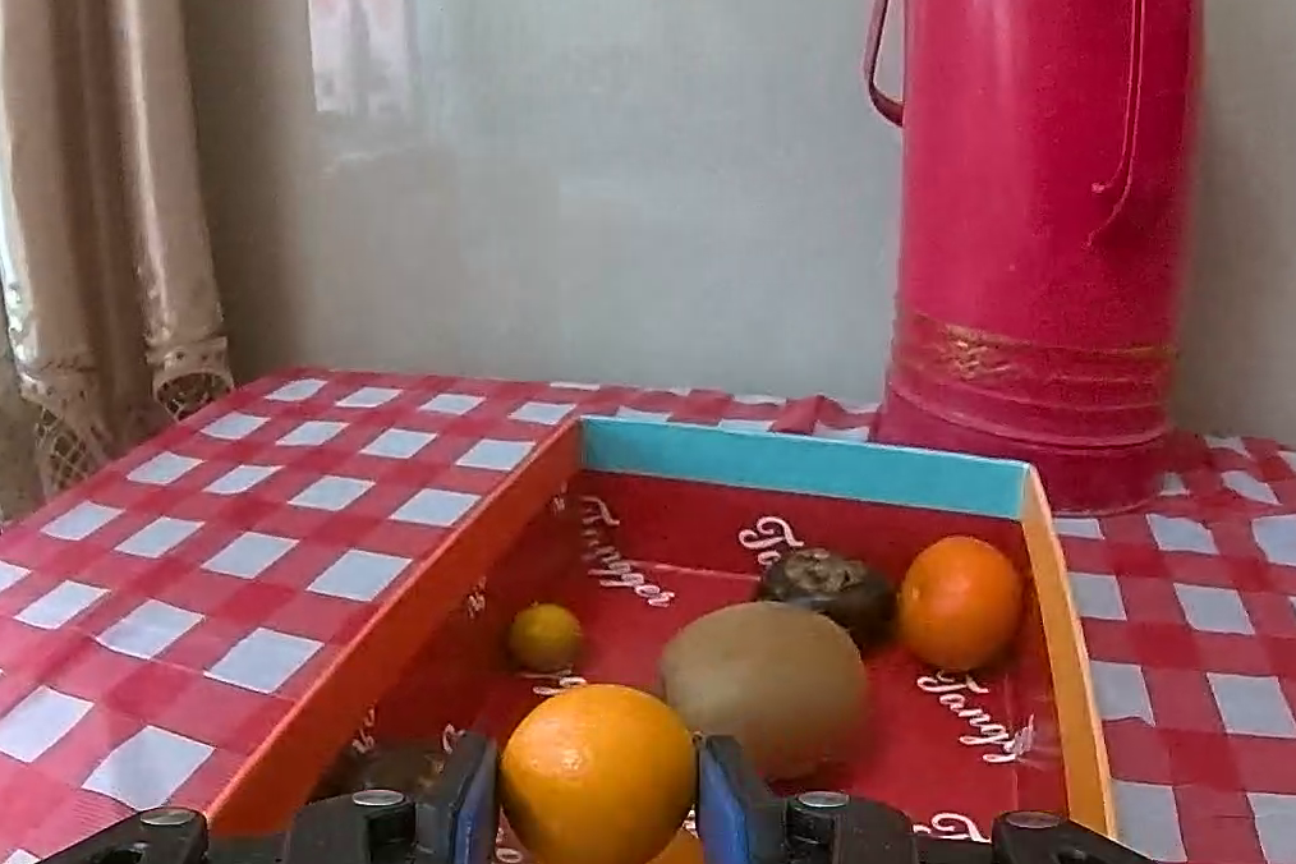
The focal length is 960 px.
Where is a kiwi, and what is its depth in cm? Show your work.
Location: (762, 690)
Edge pixels: (685, 627), (857, 738)
Apparent span = √((857 - 685)² + (738 - 627)²) = 205 px
Actual span ≈ 5.5 cm
Distance from the camera = focal length · actual span / apparent span = 960 · 5.5 / 205 = 25.8 cm
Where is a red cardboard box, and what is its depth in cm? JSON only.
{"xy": [1060, 617], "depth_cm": 22.8}
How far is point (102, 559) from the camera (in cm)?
38.1
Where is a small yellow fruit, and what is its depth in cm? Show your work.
Location: (543, 634)
Edge pixels: (506, 634), (584, 643)
Apparent span = √((584 - 506)² + (643 - 634)²) = 79 px
Actual span ≈ 2.4 cm
Distance from the camera = focal length · actual span / apparent span = 960 · 2.4 / 79 = 29.2 cm
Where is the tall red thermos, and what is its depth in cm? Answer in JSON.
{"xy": [1028, 118], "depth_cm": 33.3}
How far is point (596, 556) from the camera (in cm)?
36.2
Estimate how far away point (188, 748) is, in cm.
26.8
